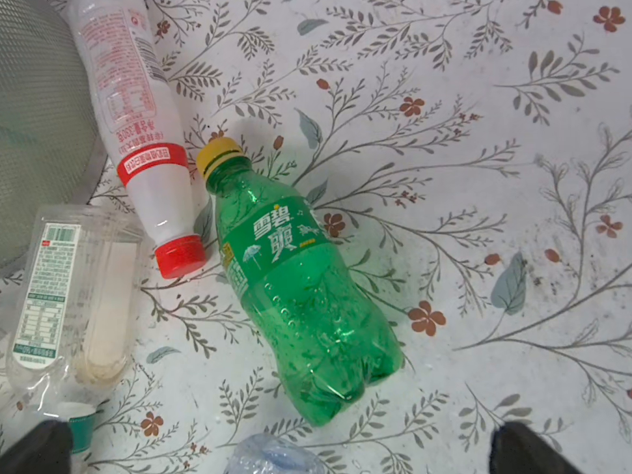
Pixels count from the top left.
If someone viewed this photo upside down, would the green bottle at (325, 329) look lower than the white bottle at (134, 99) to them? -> no
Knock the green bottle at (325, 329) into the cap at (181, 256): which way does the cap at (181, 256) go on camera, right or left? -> left
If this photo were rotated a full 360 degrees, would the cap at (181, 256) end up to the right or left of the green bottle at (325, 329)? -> left
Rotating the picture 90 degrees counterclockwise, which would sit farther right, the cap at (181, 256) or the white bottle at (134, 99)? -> the cap
